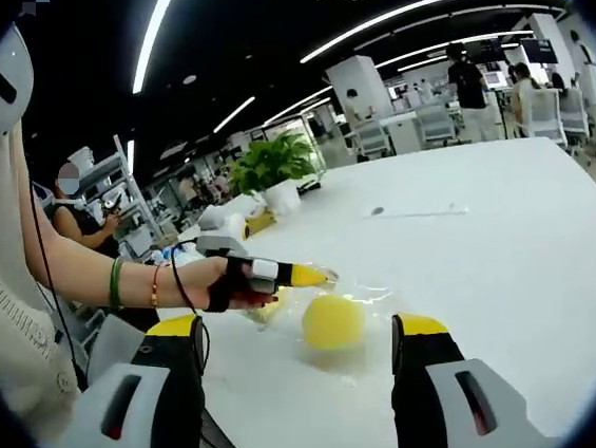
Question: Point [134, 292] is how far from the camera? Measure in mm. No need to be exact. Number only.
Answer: 235

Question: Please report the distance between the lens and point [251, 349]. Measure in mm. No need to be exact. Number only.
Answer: 336

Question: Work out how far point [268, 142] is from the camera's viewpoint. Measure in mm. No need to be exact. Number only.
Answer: 840

